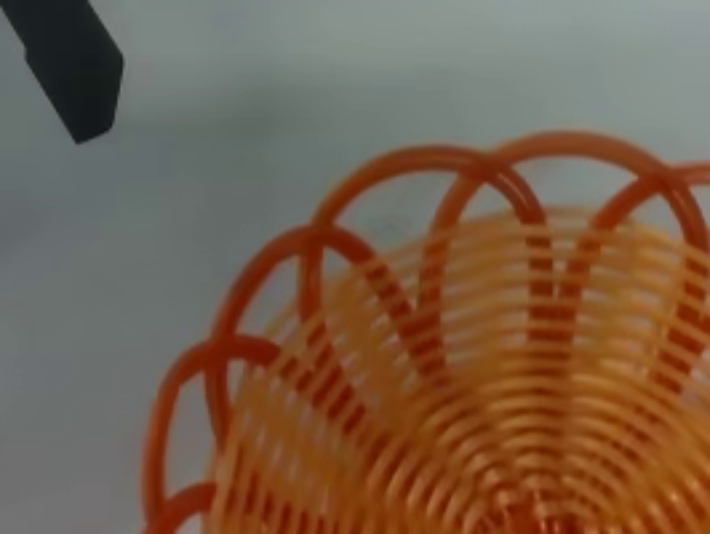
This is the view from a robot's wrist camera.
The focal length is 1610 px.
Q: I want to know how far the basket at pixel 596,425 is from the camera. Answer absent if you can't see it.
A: It's 27.6 centimetres away.
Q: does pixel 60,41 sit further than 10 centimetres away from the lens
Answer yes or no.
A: Yes
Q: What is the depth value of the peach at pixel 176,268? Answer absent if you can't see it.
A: absent
